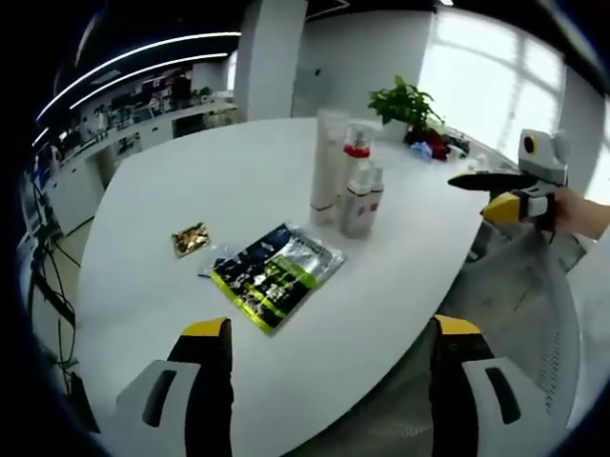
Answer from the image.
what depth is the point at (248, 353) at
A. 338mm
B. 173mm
B

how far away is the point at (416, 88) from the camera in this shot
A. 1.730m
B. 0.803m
B

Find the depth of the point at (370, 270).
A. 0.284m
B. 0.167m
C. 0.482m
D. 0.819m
A

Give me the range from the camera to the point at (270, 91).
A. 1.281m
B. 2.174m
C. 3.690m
B

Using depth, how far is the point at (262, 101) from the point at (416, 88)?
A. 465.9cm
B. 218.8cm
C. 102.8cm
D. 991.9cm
B

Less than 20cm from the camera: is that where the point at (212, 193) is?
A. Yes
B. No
B

